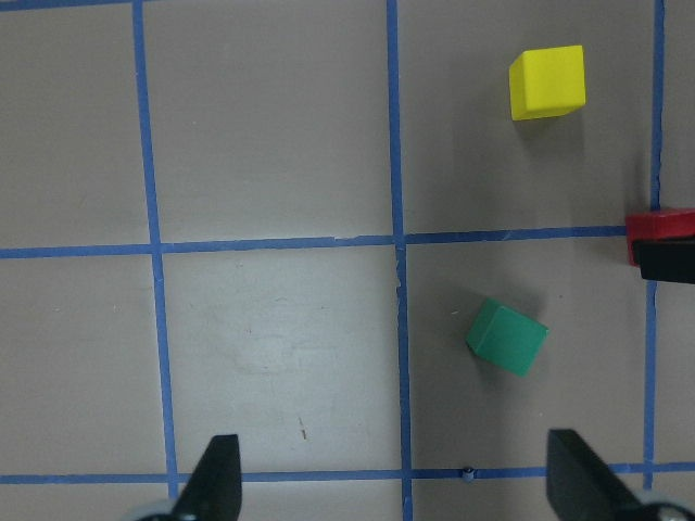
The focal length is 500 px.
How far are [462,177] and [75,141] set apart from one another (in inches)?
14.79

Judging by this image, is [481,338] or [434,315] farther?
[434,315]

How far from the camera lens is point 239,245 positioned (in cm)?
49.3

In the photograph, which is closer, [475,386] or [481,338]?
[481,338]

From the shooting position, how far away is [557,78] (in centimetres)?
42.0

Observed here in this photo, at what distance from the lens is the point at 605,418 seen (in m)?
0.497

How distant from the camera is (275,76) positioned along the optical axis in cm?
47.6

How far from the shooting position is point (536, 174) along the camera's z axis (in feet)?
1.564

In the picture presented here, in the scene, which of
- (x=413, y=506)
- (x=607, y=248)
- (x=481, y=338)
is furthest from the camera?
(x=413, y=506)

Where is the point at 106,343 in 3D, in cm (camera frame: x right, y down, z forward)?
(-24.6, 8.2, 50.9)

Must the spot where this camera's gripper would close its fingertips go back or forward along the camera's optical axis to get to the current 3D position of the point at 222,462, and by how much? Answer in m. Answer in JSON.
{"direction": "back", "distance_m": 0.032}

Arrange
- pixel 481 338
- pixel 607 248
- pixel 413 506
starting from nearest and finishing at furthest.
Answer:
pixel 481 338
pixel 607 248
pixel 413 506

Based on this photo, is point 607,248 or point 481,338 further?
point 607,248

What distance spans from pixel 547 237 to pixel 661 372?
0.176 m

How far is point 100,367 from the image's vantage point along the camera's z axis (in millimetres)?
511

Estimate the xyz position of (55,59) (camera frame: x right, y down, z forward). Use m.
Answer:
(-0.283, -0.196, 0.482)

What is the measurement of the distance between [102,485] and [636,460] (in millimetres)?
546

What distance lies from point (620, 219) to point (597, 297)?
7.7 centimetres

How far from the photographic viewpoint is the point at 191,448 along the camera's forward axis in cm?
51.6

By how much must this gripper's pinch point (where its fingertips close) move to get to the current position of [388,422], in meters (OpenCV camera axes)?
(0.026, 0.104, 0.346)

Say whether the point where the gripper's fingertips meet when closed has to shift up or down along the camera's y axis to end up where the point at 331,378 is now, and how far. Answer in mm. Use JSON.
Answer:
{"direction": "down", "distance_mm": 58}

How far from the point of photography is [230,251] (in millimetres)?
495

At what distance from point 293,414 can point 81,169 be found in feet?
1.047

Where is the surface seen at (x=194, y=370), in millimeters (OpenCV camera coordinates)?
(-157, 109, 508)

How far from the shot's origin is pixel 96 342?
1.669 ft

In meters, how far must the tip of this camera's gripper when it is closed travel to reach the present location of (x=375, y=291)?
0.335

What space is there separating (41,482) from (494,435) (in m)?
0.472
